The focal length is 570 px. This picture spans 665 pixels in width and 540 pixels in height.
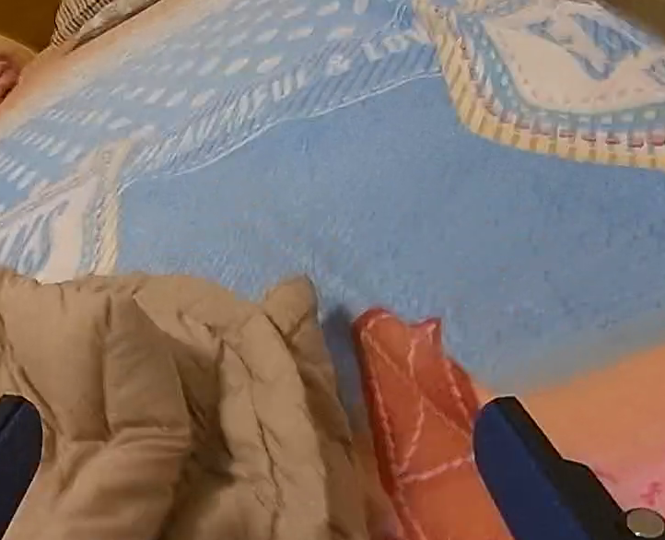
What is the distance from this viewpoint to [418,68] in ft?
1.21

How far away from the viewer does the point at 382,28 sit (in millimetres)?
439

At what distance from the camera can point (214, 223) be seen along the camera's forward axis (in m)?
0.34

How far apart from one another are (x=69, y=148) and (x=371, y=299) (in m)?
0.51

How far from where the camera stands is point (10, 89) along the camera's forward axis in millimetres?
1283

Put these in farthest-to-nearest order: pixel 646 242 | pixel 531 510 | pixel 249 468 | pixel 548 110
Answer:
pixel 548 110
pixel 646 242
pixel 249 468
pixel 531 510

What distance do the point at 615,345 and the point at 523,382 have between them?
0.04 meters

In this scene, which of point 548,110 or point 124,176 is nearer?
point 548,110

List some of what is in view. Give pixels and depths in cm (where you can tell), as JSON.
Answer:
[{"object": "beige quilted jacket", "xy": [102, 464]}, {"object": "blue-and-pink bedspread", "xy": [571, 207], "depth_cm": 23.3}]

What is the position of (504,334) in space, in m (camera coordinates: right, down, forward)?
(0.064, 0.024, 0.202)

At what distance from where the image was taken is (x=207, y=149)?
1.356 ft

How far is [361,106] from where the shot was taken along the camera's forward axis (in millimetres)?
364

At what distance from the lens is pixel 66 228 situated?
43.7 centimetres

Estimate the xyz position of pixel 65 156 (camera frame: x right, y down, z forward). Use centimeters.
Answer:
(-30.4, -13.0, 58.4)

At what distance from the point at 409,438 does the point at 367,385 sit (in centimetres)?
2.9

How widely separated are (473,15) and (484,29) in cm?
3.5

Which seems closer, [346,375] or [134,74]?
[346,375]

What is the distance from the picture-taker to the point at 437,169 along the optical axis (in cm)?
28.6
